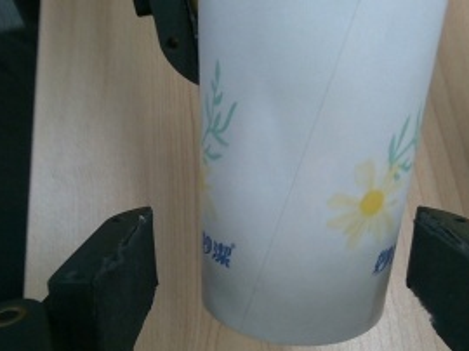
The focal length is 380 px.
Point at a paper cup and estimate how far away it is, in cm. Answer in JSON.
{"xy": [315, 73], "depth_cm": 7.6}
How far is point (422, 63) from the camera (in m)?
0.082
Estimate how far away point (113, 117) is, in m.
0.204
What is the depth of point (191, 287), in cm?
18.2
